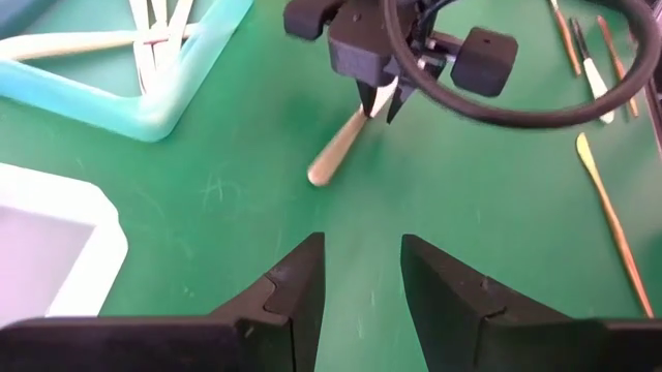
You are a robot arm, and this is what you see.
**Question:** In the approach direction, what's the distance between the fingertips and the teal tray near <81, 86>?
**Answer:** Approx. 14 centimeters

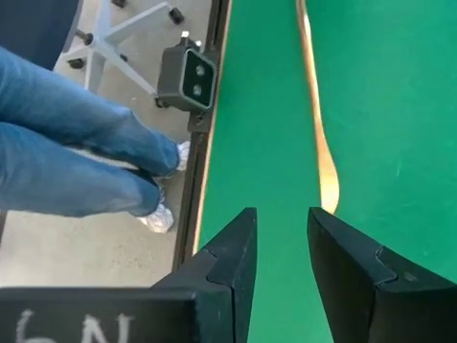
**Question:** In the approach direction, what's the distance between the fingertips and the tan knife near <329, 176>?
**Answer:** Approx. 14 centimeters

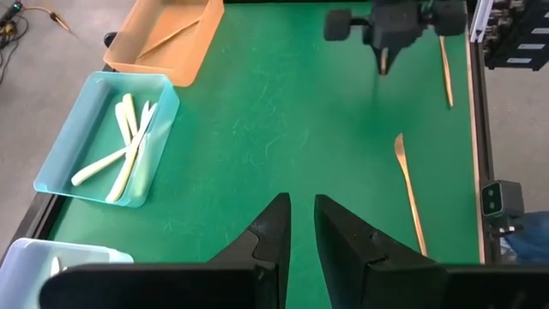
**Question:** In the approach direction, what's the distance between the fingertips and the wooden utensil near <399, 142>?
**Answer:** Approx. 35 centimeters

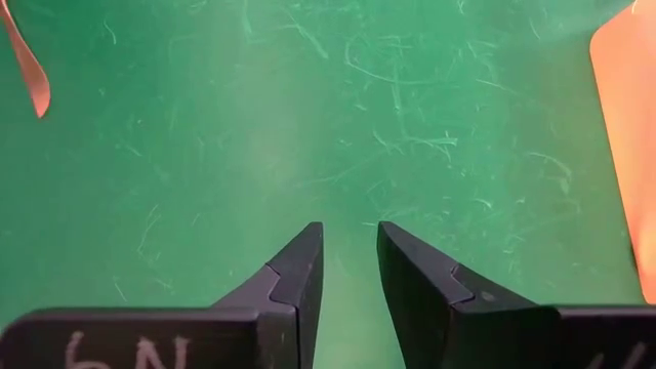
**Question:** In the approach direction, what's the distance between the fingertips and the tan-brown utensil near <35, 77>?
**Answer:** Approx. 19 centimeters

